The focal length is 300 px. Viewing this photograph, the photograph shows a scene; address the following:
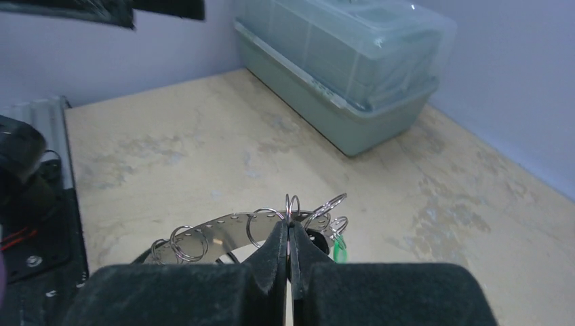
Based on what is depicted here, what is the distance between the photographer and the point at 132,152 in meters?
0.505

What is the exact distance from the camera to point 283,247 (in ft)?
0.333

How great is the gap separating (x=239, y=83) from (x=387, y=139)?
1.162ft

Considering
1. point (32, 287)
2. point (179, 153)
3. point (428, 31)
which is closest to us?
point (32, 287)

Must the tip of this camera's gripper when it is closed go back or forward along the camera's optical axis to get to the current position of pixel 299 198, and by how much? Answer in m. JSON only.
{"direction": "forward", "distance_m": 0.314}

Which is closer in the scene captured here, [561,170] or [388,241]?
[388,241]

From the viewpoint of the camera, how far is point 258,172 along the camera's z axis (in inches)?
19.45

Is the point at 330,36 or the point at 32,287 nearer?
the point at 32,287

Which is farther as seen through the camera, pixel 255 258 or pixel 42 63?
pixel 42 63

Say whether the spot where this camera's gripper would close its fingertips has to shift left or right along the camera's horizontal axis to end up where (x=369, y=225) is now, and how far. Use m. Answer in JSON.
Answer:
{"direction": "right", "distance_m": 0.115}

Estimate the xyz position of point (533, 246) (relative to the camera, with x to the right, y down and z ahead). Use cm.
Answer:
(35.7, 11.7, 43.2)

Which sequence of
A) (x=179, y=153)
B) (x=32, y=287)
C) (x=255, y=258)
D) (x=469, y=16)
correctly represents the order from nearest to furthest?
(x=255, y=258), (x=32, y=287), (x=179, y=153), (x=469, y=16)

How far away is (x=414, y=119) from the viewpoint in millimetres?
577

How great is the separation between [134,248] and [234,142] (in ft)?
0.779

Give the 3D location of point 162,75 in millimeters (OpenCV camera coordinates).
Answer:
(-294, -206, 658)

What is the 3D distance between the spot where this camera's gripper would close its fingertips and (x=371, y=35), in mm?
336

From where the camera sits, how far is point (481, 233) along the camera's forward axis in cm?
44.0

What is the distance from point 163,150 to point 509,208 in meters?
0.592

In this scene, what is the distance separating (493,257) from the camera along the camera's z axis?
41.5 centimetres

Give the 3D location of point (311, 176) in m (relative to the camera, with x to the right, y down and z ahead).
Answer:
(0.031, 0.016, 0.494)

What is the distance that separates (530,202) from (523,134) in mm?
151

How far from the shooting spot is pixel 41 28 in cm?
50.9

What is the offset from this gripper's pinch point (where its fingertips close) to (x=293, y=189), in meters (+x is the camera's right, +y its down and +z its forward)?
(0.002, 0.010, 0.325)

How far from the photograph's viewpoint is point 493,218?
0.462 m

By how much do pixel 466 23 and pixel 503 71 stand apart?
12.3 cm

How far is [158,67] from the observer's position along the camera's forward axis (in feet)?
2.116

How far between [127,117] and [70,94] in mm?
143
